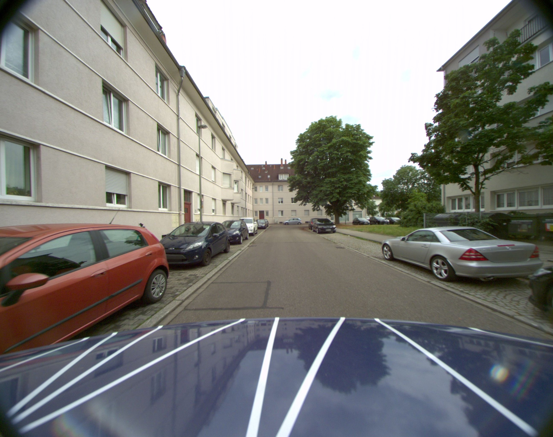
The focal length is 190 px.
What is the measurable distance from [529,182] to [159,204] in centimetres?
2193

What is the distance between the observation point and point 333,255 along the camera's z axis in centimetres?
878

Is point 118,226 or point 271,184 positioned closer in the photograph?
point 118,226

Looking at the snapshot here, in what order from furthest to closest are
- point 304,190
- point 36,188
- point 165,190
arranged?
point 304,190
point 165,190
point 36,188

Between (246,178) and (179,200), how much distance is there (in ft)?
87.0

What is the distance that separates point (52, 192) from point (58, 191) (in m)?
0.15

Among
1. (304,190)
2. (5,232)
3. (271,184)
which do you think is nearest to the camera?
(5,232)

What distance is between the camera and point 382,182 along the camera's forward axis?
5387 centimetres

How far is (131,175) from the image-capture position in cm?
816

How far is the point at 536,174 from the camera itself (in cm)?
1161

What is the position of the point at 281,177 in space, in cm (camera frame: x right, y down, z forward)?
(90, -1143, 5132)

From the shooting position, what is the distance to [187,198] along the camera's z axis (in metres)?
13.5

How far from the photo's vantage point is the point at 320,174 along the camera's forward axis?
100.0 ft

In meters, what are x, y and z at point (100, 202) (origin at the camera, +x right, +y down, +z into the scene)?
(-6.13, -0.64, 6.71)

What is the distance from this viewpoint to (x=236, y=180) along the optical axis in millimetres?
25090

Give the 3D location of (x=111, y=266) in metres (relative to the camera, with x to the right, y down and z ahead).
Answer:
(-2.40, 0.66, 2.80)

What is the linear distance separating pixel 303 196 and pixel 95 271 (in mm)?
32470

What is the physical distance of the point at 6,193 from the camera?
4.85m

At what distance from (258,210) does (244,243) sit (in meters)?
34.2

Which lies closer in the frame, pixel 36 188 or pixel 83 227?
pixel 36 188

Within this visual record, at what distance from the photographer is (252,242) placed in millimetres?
13508

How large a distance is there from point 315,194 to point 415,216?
43.3ft

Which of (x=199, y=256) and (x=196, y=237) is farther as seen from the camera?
(x=196, y=237)
